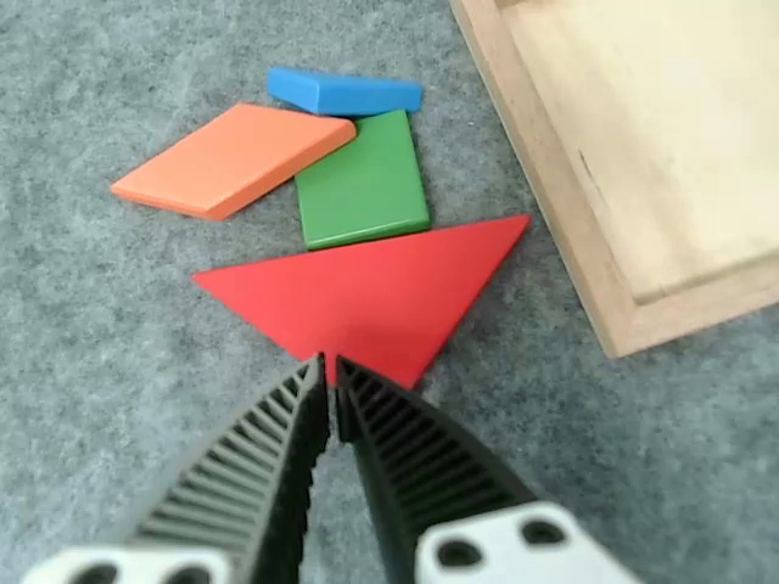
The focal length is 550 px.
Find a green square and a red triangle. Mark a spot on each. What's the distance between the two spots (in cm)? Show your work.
Green square: at (358, 195), depth ~ 16.0 cm
Red triangle: at (380, 303), depth ~ 15.0 cm
Offset across the image ~ 3.2 cm
Depth offset = 16.0 - 15.0 = 1.0 cm
Straight-line distance = sqrt(offset across the image**2 + depth offset**2) = sqrt(3.2**2 + 1.0**2) = 3.4 cm
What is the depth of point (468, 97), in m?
0.172
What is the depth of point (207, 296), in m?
0.164
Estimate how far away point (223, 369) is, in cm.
15.9
